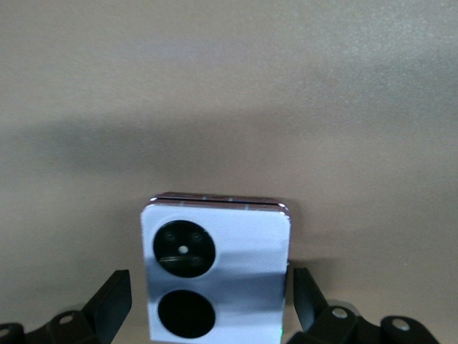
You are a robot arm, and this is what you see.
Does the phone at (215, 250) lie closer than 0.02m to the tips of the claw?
nope

